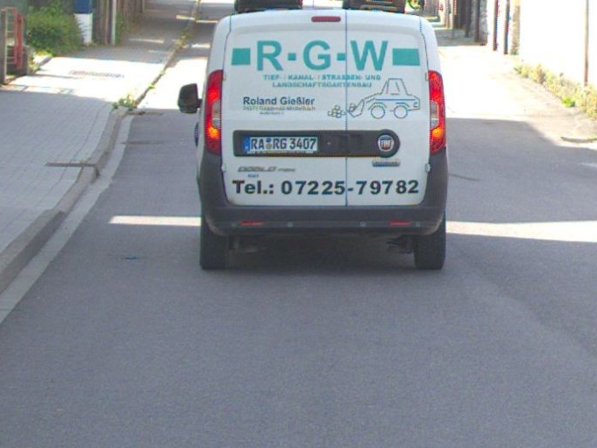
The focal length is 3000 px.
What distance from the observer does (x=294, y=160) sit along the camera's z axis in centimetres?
2044

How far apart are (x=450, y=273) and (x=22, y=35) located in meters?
27.2

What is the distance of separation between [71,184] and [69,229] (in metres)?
6.05

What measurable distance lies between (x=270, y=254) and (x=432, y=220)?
4.19 ft

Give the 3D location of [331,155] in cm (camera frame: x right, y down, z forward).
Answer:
(22, -45, 2022)

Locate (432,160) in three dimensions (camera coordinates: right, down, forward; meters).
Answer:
(0.91, -0.43, 20.52)

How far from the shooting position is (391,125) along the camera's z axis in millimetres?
20451

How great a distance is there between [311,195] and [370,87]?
839mm

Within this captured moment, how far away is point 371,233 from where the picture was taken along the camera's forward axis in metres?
20.4

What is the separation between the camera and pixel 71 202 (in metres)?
27.7

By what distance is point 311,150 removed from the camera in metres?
20.6

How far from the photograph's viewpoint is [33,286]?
1993 cm

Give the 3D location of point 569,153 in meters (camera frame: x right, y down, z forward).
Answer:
(3.32, -0.86, 36.80)

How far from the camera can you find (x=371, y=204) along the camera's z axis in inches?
806

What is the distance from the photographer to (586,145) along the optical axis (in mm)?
38598

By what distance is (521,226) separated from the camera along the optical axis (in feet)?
84.7
